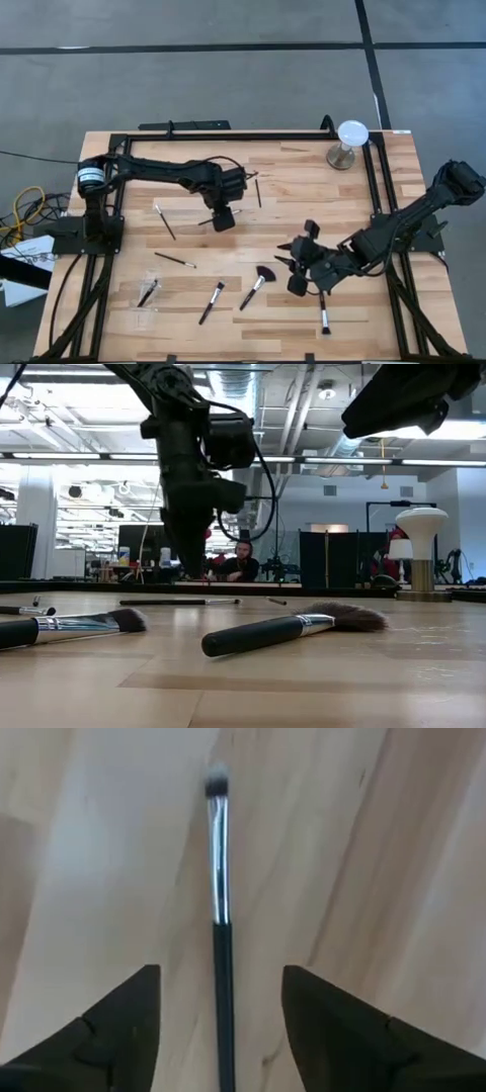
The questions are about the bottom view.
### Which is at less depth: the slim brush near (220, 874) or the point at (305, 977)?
point at (305, 977)

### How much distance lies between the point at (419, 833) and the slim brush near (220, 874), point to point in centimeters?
6.9

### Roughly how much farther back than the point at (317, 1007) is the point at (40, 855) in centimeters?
4.0

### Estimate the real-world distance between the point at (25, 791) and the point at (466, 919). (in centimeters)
15.7

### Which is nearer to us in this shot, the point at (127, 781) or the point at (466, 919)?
point at (127, 781)

